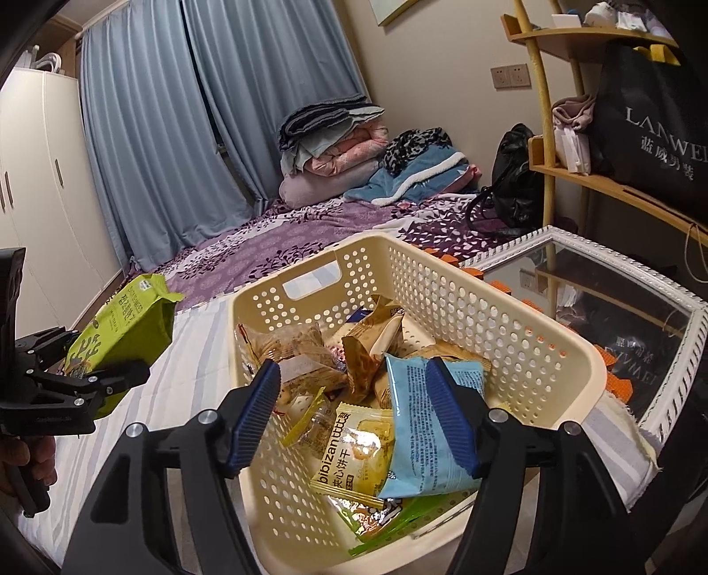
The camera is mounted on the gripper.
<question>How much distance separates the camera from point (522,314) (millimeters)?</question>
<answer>150 millimeters</answer>
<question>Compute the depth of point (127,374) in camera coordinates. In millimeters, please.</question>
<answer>127 millimeters</answer>
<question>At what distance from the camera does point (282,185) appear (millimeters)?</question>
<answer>1473 millimeters</answer>
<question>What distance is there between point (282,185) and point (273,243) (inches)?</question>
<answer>24 inches</answer>
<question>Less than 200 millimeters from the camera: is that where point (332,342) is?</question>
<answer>no</answer>
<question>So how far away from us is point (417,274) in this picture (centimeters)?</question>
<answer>26 centimeters</answer>
